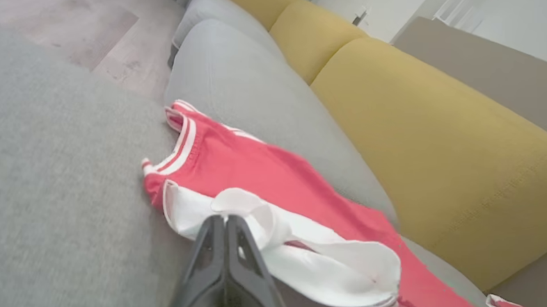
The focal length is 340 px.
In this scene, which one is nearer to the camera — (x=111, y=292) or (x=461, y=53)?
(x=111, y=292)

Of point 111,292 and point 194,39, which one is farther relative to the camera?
point 194,39

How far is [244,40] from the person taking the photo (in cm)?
130.8

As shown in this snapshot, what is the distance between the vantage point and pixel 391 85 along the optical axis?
4.037 feet

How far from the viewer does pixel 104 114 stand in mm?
296

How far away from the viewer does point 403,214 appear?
897mm

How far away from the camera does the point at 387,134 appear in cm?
111.5

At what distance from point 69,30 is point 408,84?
1286mm

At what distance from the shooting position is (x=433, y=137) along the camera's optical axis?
0.968m

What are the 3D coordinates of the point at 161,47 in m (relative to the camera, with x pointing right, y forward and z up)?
(-0.626, 1.902, 0.591)

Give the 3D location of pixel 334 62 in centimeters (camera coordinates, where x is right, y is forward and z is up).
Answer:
(26.6, 165.9, 40.6)

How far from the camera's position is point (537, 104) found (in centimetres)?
113.0

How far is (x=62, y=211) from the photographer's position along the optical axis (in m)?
0.181

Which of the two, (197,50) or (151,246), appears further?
(197,50)

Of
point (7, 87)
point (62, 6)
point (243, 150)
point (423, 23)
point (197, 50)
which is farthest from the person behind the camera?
point (423, 23)

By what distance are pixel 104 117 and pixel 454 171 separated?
0.810 m

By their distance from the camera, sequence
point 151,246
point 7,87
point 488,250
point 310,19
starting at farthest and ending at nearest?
point 310,19 > point 488,250 > point 7,87 > point 151,246

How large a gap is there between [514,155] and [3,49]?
0.910 metres

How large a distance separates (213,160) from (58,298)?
0.208 m

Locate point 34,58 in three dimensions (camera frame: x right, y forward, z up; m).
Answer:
(-0.229, 0.308, 0.094)

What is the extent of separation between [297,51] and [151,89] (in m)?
0.958

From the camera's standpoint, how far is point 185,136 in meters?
0.319

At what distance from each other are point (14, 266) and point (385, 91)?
122.9cm
